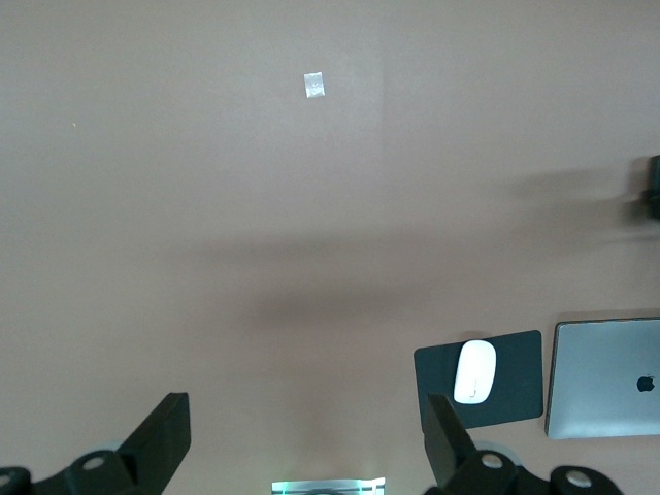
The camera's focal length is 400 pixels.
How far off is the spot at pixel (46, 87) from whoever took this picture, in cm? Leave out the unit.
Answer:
52.4
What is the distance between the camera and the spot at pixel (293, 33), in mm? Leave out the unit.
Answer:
516
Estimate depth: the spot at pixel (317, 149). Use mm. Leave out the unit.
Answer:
555
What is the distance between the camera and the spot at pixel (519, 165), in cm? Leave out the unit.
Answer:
56.8
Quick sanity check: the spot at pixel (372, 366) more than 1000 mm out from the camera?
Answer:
No
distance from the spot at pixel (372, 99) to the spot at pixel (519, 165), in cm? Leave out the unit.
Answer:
22.9
